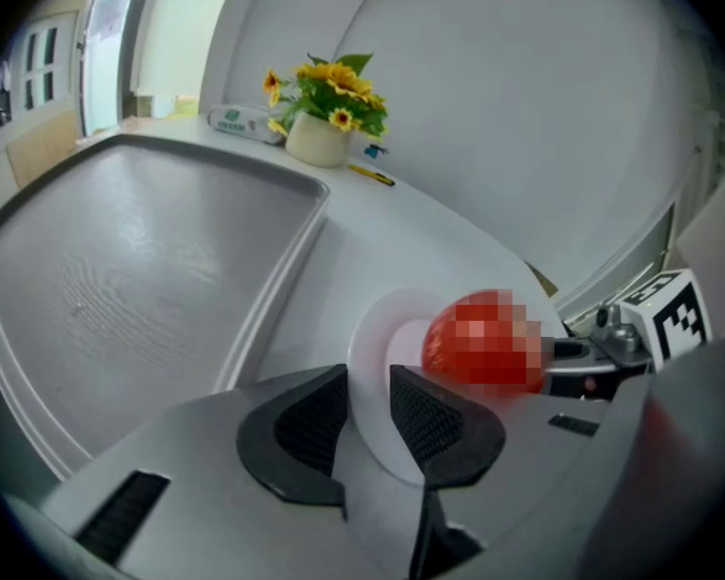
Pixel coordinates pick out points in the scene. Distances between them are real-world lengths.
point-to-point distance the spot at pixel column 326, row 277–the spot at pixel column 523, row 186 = 76.2 cm
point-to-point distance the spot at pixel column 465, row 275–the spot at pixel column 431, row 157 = 43.0 cm
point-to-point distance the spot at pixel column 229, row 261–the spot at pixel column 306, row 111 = 25.2 cm
